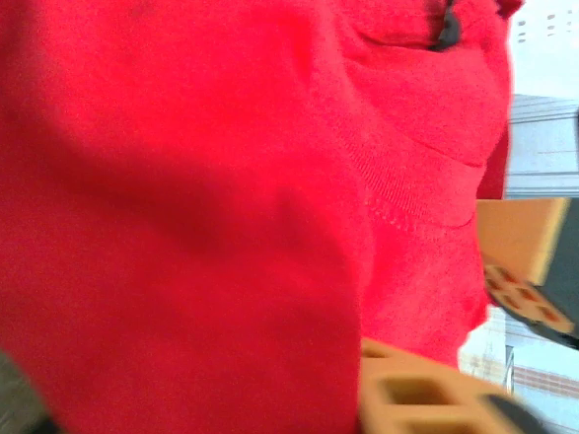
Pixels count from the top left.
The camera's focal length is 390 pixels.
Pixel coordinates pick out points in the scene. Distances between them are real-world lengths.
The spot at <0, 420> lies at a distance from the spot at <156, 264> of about 4.5 cm.
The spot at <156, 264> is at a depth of 6.2 cm.
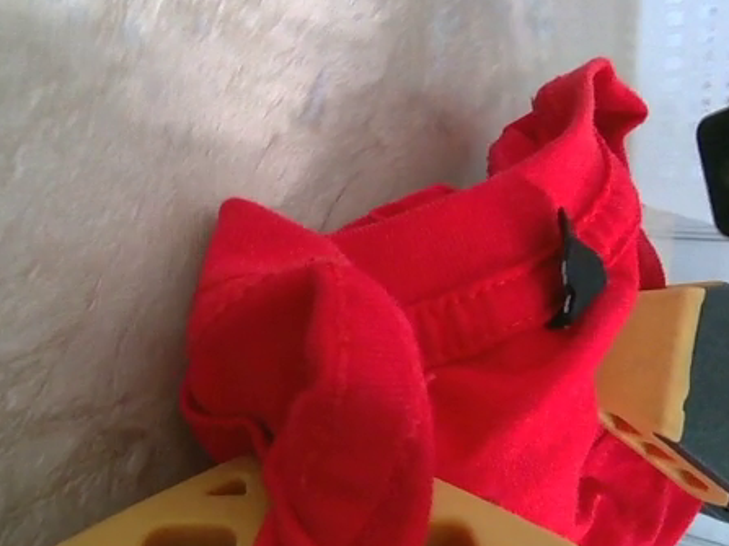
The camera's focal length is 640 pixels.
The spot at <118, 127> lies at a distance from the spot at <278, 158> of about 3.3 cm.
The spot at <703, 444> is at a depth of 15.2 cm.
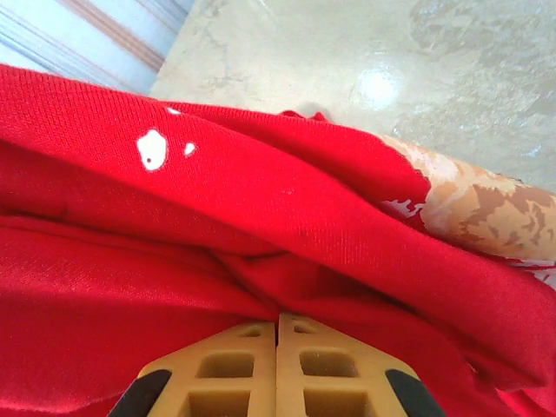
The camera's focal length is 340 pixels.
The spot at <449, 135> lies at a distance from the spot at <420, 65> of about 8.3 cm.
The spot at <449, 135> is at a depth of 28.5 cm.
